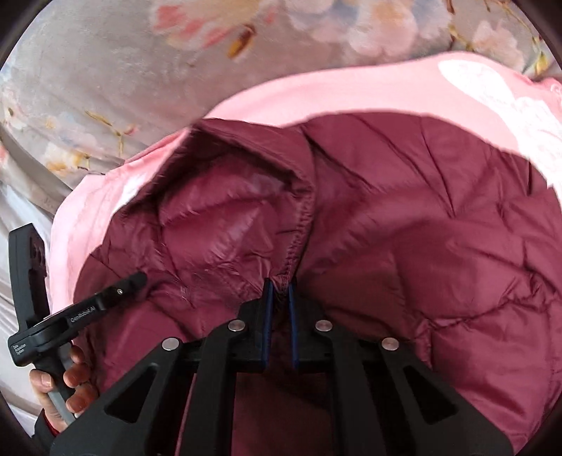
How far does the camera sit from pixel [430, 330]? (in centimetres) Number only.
6.9
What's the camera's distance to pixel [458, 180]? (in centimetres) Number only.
8.3
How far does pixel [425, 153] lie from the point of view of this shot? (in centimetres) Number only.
9.6
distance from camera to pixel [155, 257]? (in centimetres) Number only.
18.2
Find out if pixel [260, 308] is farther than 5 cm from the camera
yes
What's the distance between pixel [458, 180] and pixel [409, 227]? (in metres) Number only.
0.041
